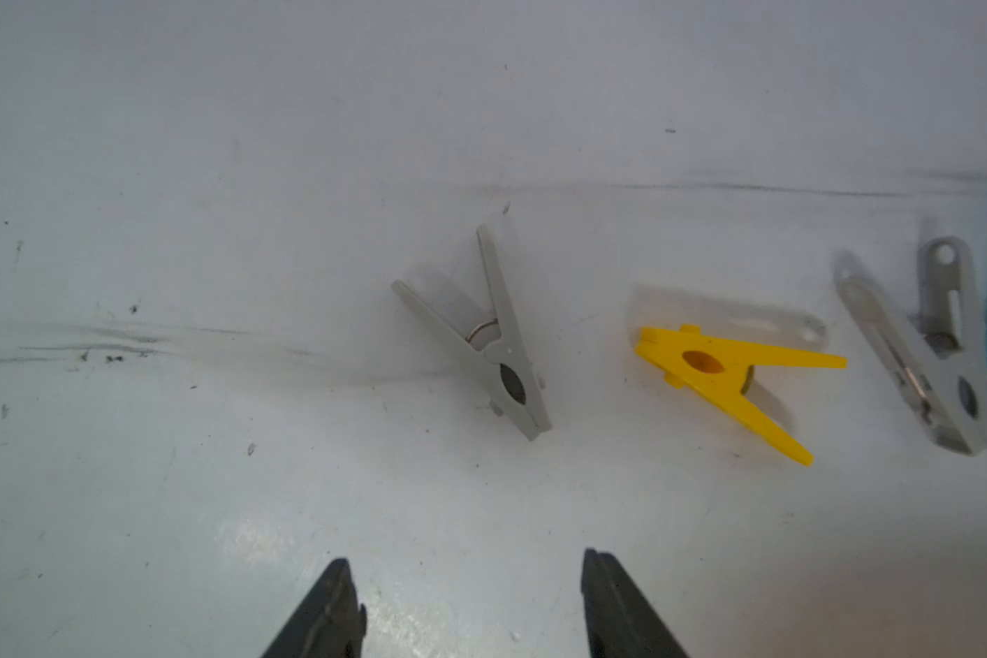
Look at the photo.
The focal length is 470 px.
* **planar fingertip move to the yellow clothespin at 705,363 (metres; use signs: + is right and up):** (+0.07, +0.01)
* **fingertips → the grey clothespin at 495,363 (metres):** 0.06
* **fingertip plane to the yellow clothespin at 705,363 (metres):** 0.05
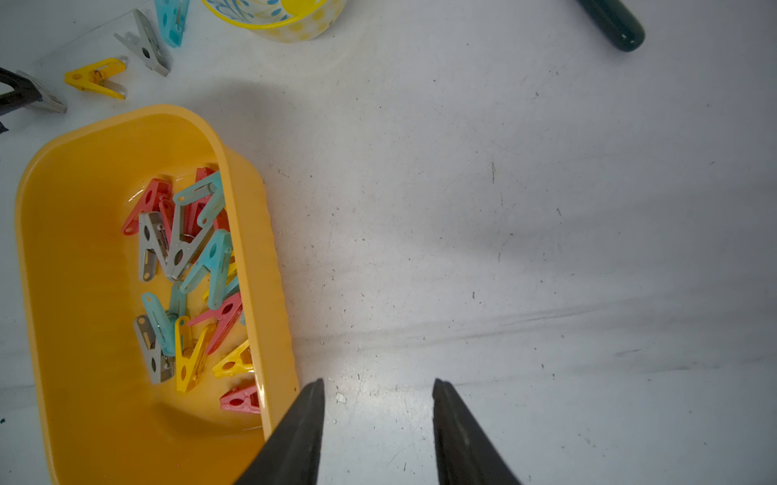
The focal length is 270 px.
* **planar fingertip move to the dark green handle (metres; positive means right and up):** (+0.16, +0.13)
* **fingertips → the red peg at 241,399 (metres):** 0.18
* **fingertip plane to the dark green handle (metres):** 0.16
